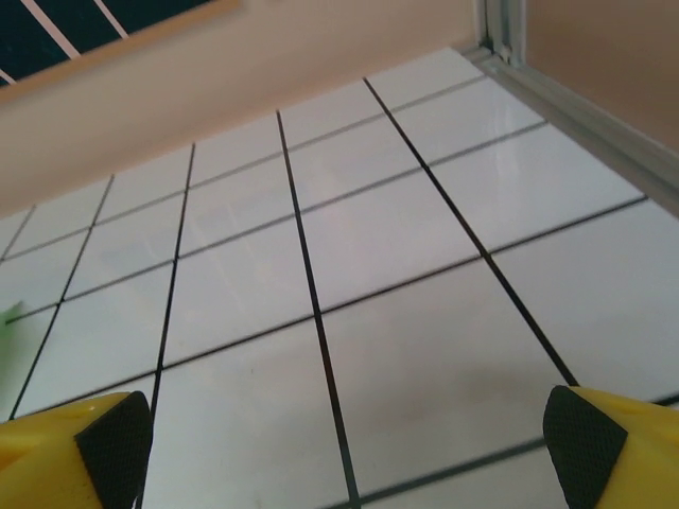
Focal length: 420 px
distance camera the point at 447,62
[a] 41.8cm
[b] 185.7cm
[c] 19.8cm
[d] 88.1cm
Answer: a
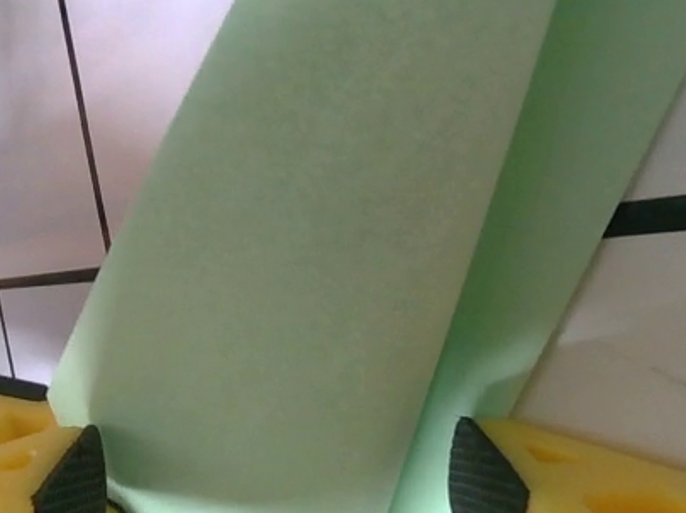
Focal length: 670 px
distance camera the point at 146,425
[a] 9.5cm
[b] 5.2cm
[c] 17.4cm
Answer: a
